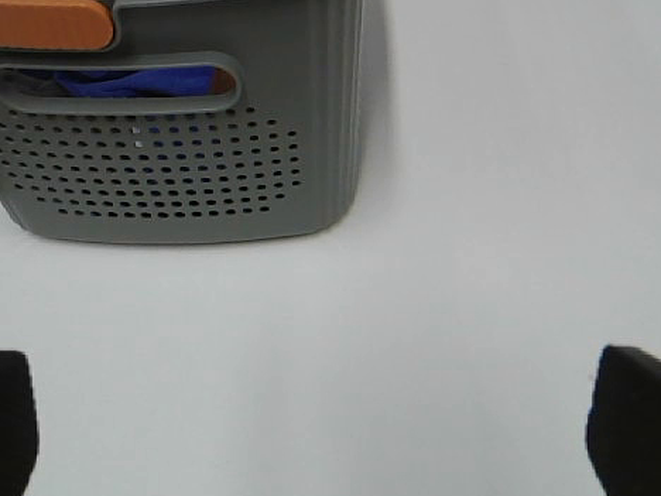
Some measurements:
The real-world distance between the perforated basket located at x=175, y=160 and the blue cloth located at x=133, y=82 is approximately 8.3 centimetres.
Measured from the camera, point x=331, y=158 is 40.4 centimetres away.
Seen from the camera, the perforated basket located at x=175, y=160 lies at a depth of 38.2 centimetres.
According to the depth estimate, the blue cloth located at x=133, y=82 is 43.1 centimetres from the camera.
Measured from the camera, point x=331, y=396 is 39.1 centimetres away.
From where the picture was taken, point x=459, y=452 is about 37.0 centimetres away.
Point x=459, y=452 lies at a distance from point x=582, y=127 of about 27.2 centimetres.
